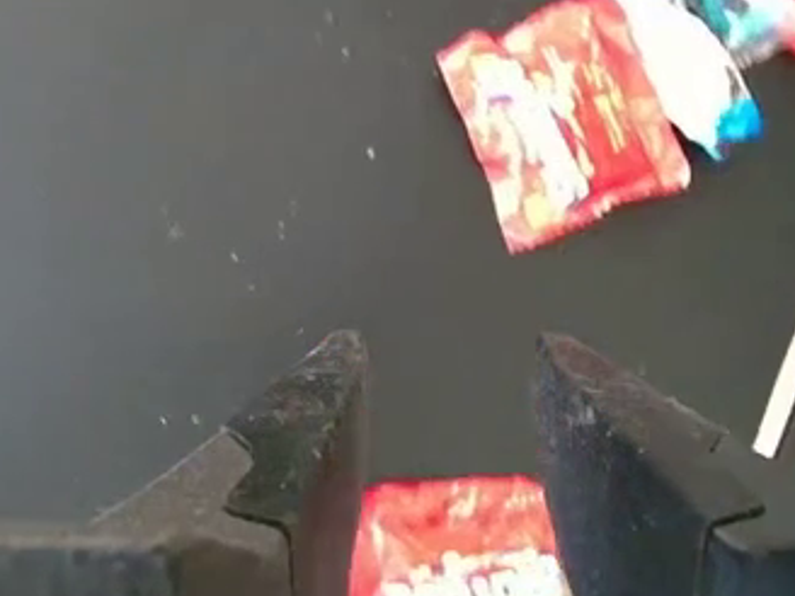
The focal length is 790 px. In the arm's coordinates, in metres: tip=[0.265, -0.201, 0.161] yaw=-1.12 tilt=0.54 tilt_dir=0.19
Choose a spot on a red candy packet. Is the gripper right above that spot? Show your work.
Red candy packet: pixel (459, 589)
Where the gripper would land: (344, 372)
Error right in the image ≈ 0.038 m
Error up in the image ≈ -0.072 m
Image right, in the arm's axes = (cos(yaw), sin(yaw)) = (cos(-1.12), sin(-1.12)) = (0.436, -0.900)
Image up, in the arm's axes = (-sin(yaw), cos(yaw)) = (0.900, 0.436)
Move = error right × image right + error up × image up = 0.038 × (0.436, -0.900) + (-0.072) × (0.900, 0.436) = (-0.048, -0.066) m
New position = tip + move = (0.265, -0.201) + (-0.048, -0.066) = (0.217, -0.267) m
Distance to move = √((-0.048)² + (-0.066)²) = 0.082 m
Lined up (within 0.02 m)? 0.082 ≥ 0.02, so no
